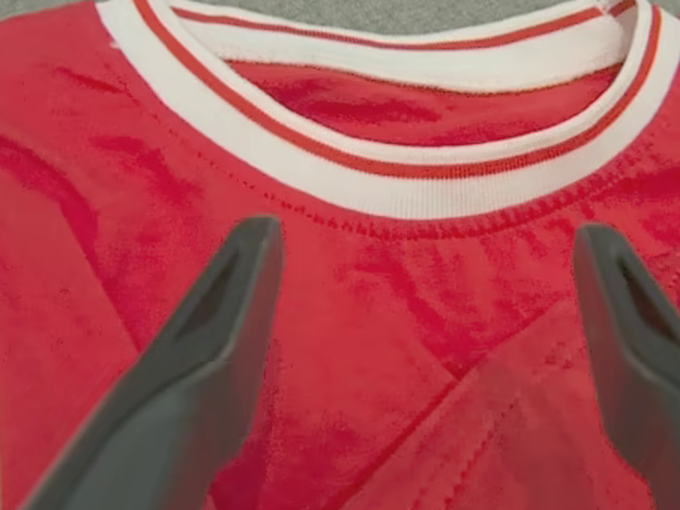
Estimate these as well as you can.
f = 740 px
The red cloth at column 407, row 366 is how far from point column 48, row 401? 7.3 cm.
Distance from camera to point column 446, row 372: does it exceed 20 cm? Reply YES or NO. NO.
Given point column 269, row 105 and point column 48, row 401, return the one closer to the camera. Point column 48, row 401.
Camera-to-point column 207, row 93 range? 18.0 cm.
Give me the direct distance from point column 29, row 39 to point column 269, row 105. 6.0 cm.
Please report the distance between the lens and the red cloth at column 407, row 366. 16.4 cm.
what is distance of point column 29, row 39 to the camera 18.0 cm.
